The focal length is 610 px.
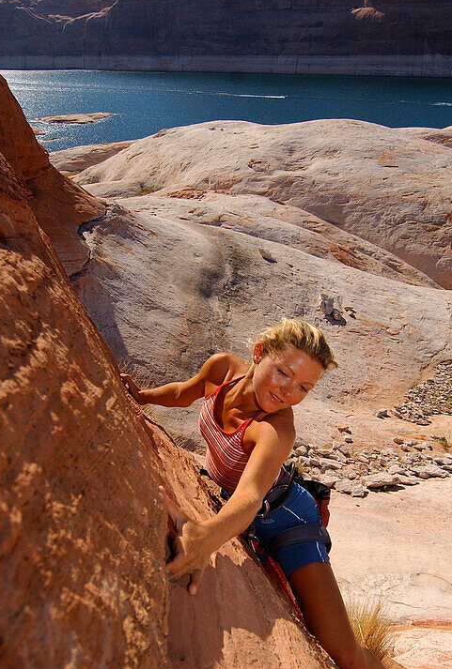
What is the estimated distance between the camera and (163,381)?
6.27 m

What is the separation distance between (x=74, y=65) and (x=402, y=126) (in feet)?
196

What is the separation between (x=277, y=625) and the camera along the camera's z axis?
186 centimetres

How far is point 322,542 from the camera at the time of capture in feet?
7.26

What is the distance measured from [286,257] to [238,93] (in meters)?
49.2

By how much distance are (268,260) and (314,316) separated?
1.14 metres

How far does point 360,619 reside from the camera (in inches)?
111

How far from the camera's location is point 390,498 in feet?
18.5

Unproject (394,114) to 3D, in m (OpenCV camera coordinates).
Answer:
(11.35, -14.74, 41.68)

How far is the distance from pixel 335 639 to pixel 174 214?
29.5ft

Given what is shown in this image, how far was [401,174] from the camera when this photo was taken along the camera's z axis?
15.4m

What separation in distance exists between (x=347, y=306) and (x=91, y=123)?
3497cm

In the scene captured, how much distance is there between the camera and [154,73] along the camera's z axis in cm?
7527

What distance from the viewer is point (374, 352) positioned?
8550 mm

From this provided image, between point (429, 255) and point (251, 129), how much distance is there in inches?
293

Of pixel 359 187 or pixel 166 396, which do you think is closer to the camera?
pixel 166 396

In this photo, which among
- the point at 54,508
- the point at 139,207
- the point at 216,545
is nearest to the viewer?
the point at 54,508

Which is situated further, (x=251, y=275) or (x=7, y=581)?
(x=251, y=275)

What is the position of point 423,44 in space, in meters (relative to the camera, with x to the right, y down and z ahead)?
(20.57, -29.96, 64.78)

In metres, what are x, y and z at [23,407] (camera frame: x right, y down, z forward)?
(-0.40, 0.15, 1.22)

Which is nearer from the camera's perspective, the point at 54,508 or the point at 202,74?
the point at 54,508

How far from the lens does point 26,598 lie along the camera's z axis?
100 centimetres

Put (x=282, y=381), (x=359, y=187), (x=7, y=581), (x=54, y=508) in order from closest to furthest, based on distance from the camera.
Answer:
(x=7, y=581) → (x=54, y=508) → (x=282, y=381) → (x=359, y=187)
